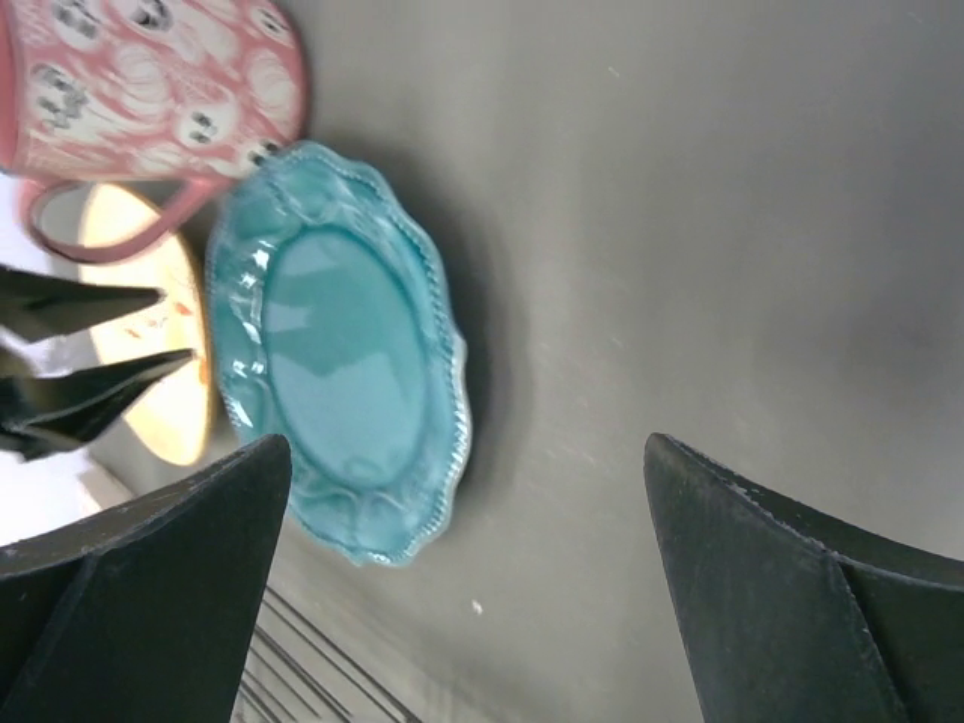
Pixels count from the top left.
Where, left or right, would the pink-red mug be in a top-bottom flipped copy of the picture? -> left
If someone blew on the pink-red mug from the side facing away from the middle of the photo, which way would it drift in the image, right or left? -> right
